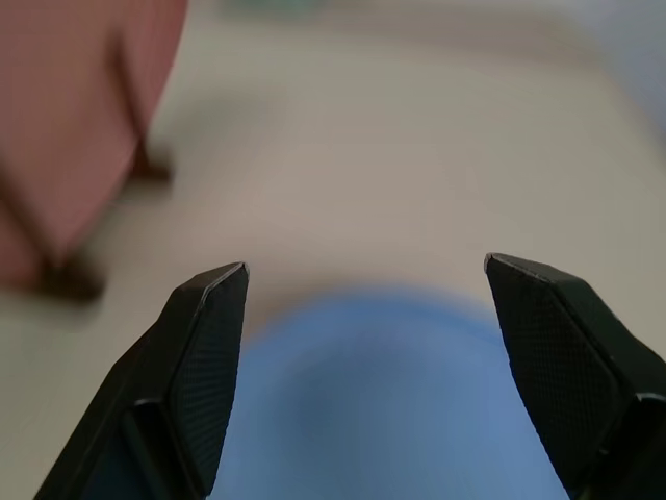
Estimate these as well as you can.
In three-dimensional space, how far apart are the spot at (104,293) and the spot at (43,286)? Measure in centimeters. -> 2.8 cm.
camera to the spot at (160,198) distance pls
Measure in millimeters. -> 267 mm.
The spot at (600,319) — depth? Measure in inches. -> 2.6 in.
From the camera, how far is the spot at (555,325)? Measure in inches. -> 2.8 in.
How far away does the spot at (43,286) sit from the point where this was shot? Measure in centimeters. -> 20.3 cm.
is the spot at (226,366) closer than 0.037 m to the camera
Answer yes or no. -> No.
